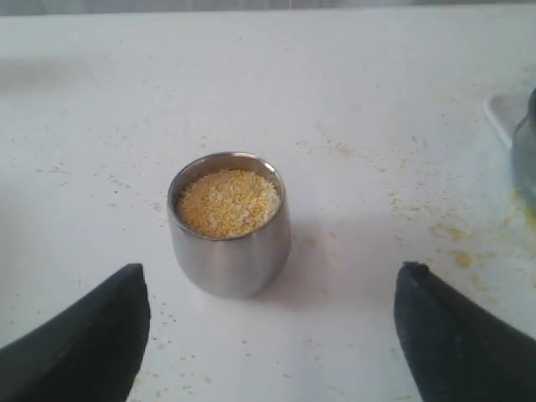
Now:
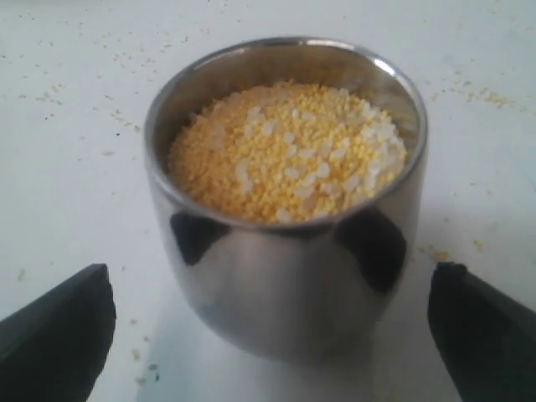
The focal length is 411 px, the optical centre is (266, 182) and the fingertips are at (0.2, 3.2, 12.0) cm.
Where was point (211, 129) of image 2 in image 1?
[193, 199]
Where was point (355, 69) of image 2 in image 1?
[256, 164]
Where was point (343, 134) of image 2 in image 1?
[253, 196]
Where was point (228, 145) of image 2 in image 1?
[203, 206]
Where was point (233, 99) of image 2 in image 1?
[200, 181]
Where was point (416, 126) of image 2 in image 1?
[281, 190]
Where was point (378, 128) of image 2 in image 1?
[268, 191]
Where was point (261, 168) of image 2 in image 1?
[219, 215]
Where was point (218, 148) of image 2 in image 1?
[199, 208]
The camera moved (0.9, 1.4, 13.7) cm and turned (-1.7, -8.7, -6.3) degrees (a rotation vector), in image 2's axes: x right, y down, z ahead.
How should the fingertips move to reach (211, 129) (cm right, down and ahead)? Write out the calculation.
In image 1: (193, 199)
Lens distortion: small
Corrected for the turn = (193, 199) rotated by (1.7, 8.7, 6.3) degrees = (255, 182)
Parallax in y = 182 − 129 = 53 px
Pixels from centre = 182 − 182 = 0 px
Depth = (focal length × move down − pixels from centre × move ahead) / parallax = (411 × 1.4 − 0 × 13.7) / 53 = (575.4 − 0) / 53 = 575.4 / 53 = 10.9 cm
Right of the camera = (x − centre x) × depth / focal length = (211 − 266) × 10.9 / 411 = -1.5 cm
Down from the camera = (y − centre y) × depth / focal length = (129 − 182) × 10.9 / 411 = -1.4 cm
From the fingertips = (right, down, depth) − fingertips = (-1.5, -1.4, 10.9) − (0.2, 3.2, 12.0) = (-1.7, -4.6, -1.1) cm
Between the fingers? no
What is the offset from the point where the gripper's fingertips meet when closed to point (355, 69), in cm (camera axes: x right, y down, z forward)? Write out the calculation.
In image 1: (256, 164)
Lens distortion: small
Corrected for the turn = (256, 164) rotated by (1.7, 8.7, 6.3) degrees = (321, 154)
Parallax in y = 154 − 69 = 85 px
Pixels from centre = 154 − 182 = -28 px
Depth = (focal length × move down − pixels from centre × move ahead) / parallax = (411 × 1.4 − (-28) × 13.7) / 85 = (575.4 − (-383.6)) / 85 = 959 / 85 = 11.3 cm
Right of the camera = (x − centre x) × depth / focal length = (355 − 266) × 11.3 / 411 = 2.4 cm
Down from the camera = (y − centre y) × depth / focal length = (69 − 182) × 11.3 / 411 = -3.1 cm
From the fingertips = (right, down, depth) − fingertips = (2.4, -3.1, 11.3) − (0.2, 3.2, 12.0) = (2.2, -6.3, -0.7) cm
Between the fingers? no
